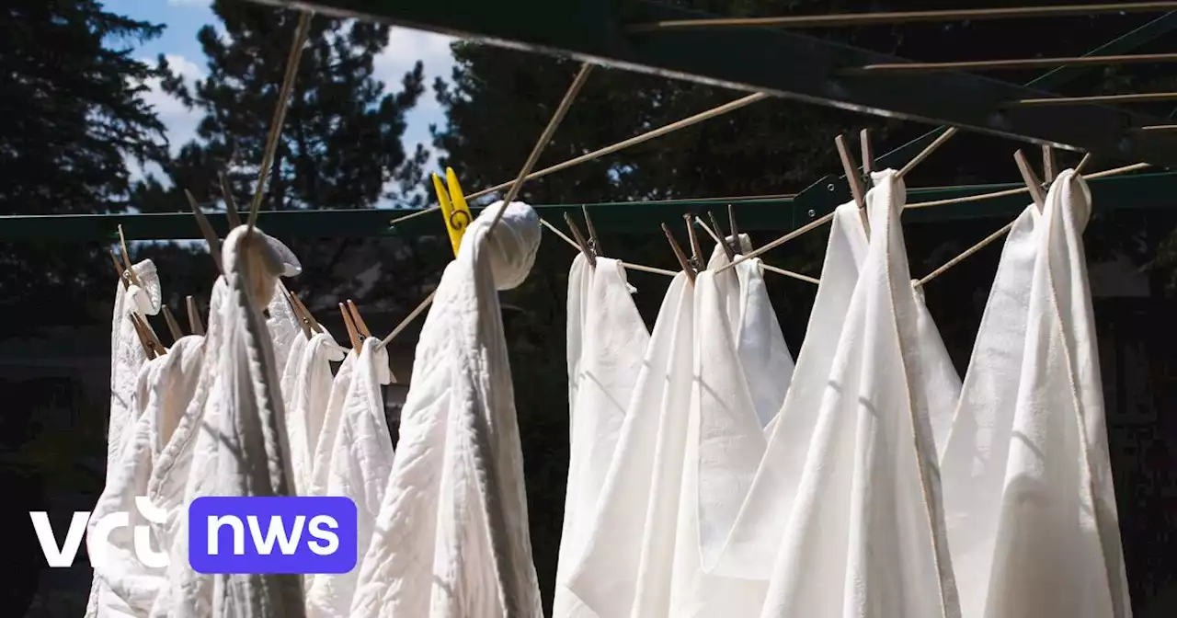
The estimated depth of the white laundry at (x=988, y=417) from the camera is 1.31 meters.
The depth of the folded white fabric at (x=461, y=450) is 1.13 meters.
Between the yellow clothespin at (x=452, y=207) and point (x=666, y=526), the one that comes first in depth is the yellow clothespin at (x=452, y=207).
The range from the camera to the wooden clothespin at (x=853, y=180) is 1.26 meters.
Behind point (x=1055, y=523), at a greater camera distance, sits point (x=760, y=352), by 0.48 meters.
Point (x=1057, y=289) sits 1.26 meters from the camera.
